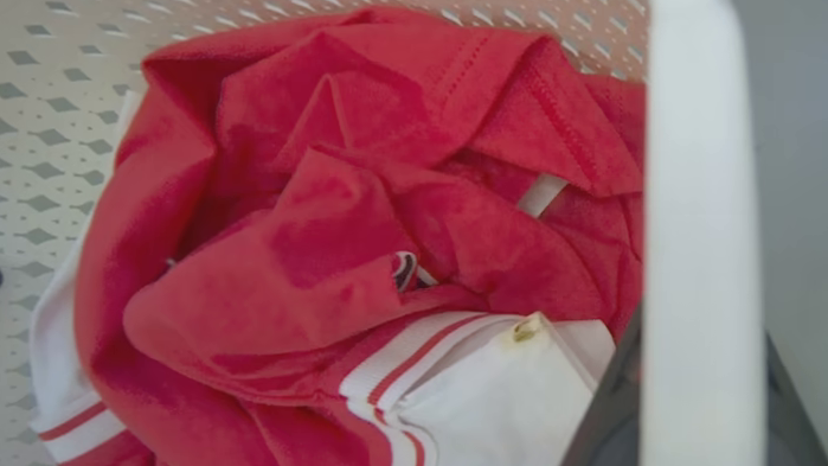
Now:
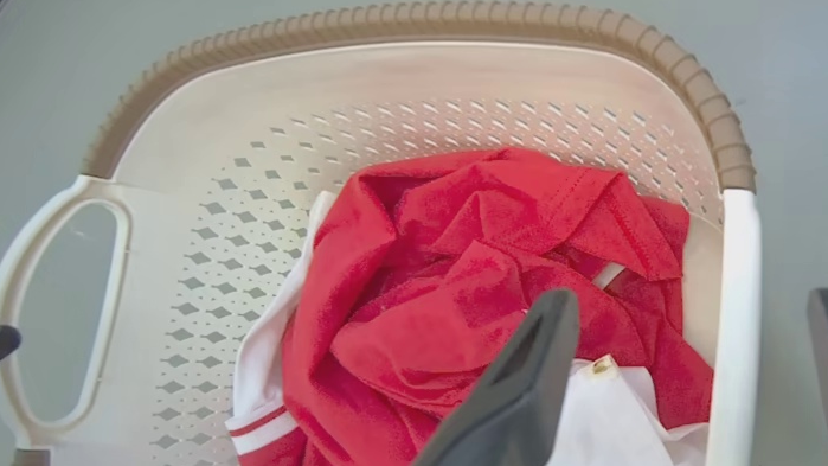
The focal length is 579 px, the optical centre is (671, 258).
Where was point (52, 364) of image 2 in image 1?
hidden
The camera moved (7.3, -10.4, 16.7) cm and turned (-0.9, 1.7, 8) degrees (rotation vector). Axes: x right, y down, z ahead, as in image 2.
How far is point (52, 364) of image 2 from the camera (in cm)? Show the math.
Match in image 1: hidden, so can't triangulate
Estimated depth ≈ 42.3 cm
